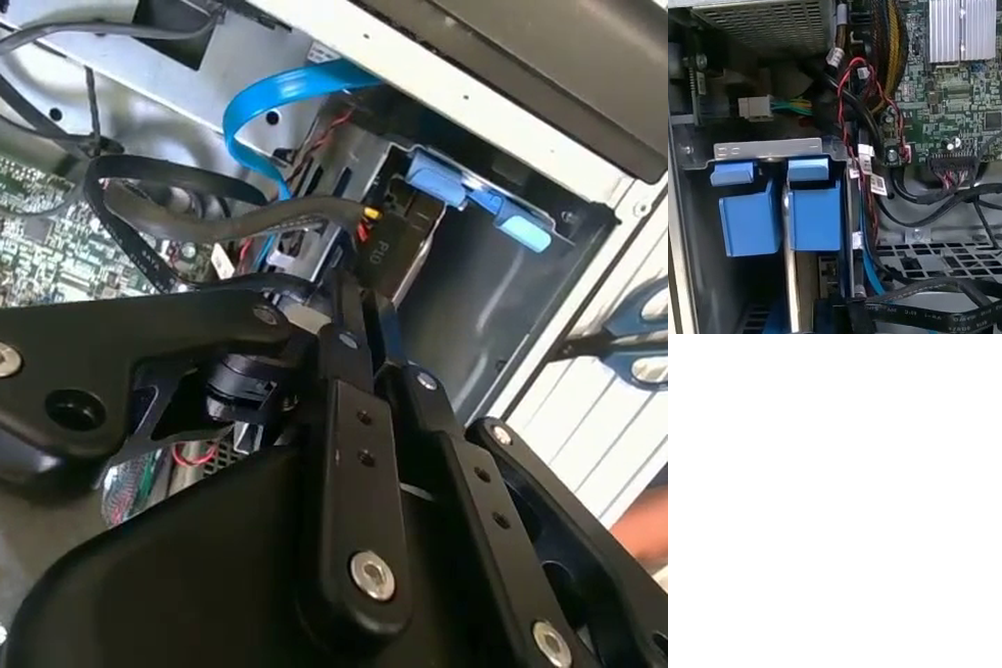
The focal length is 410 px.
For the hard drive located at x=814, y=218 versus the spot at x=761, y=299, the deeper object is the spot at x=761, y=299.
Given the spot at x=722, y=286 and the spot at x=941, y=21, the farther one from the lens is the spot at x=941, y=21.
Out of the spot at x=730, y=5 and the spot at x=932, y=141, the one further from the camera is the spot at x=932, y=141.
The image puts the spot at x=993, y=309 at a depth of 16.2 cm.
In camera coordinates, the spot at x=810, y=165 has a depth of 15.8 cm.
